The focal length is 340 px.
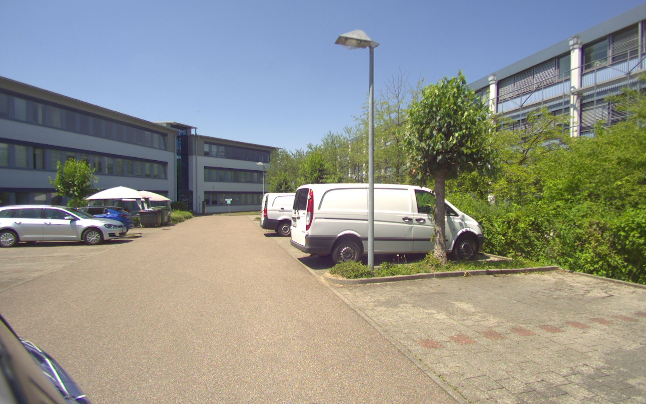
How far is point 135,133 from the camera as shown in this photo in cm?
3457

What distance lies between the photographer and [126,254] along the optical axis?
9.86 m

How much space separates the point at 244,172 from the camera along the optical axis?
4992 centimetres

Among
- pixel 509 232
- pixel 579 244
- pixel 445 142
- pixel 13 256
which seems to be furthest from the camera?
pixel 13 256

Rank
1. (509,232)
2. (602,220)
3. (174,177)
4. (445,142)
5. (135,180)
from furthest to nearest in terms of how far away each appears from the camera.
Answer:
(174,177) → (135,180) → (509,232) → (602,220) → (445,142)

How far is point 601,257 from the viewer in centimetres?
656

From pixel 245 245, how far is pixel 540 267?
834 cm

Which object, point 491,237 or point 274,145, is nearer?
point 491,237

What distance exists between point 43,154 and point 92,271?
2405cm

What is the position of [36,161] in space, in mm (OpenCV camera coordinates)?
(-21155, -2890, 25220)

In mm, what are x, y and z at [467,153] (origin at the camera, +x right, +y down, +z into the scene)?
(3013, -925, 6769)

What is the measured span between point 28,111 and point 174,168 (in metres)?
16.4

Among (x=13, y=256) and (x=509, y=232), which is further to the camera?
(x=13, y=256)

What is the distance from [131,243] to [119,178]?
2300cm

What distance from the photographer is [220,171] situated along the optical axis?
4619cm

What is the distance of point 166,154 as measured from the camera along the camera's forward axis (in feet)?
127

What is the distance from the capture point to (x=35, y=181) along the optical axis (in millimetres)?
24473

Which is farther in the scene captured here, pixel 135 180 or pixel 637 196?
pixel 135 180

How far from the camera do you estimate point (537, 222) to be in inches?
321

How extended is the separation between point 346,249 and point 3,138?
2679cm

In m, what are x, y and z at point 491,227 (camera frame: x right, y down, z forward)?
(4.66, 0.68, 9.01)

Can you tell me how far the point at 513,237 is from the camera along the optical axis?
8925 mm

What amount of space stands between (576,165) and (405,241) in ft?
16.5
